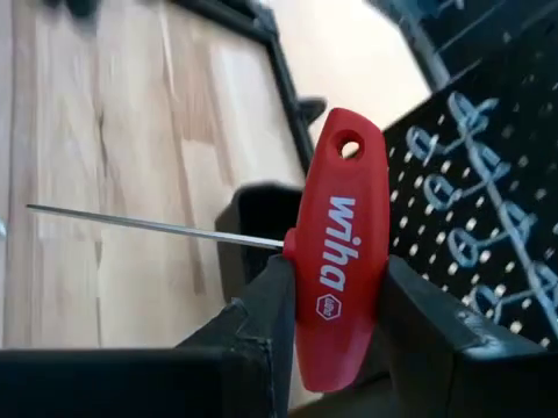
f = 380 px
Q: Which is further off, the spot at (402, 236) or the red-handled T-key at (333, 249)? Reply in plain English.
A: Comparing the spot at (402, 236) with the red-handled T-key at (333, 249), the object at greater depth is the spot at (402, 236).
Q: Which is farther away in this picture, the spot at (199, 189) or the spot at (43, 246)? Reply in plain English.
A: Of the spot at (199, 189) and the spot at (43, 246), the more distant from the viewpoint is the spot at (199, 189).
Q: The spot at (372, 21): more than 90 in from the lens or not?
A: no
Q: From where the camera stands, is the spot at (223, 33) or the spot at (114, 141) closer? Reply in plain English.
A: For the spot at (223, 33) versus the spot at (114, 141), closer to the camera is the spot at (114, 141).
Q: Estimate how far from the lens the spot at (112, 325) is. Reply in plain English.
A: The z-distance from the camera to the spot at (112, 325) is 11.4 in.
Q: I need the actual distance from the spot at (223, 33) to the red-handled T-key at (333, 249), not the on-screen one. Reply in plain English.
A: Measured point to point, the spot at (223, 33) and the red-handled T-key at (333, 249) are 21.6 in apart.
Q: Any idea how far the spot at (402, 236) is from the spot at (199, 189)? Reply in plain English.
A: The distance from the spot at (402, 236) to the spot at (199, 189) is 8.4 in.
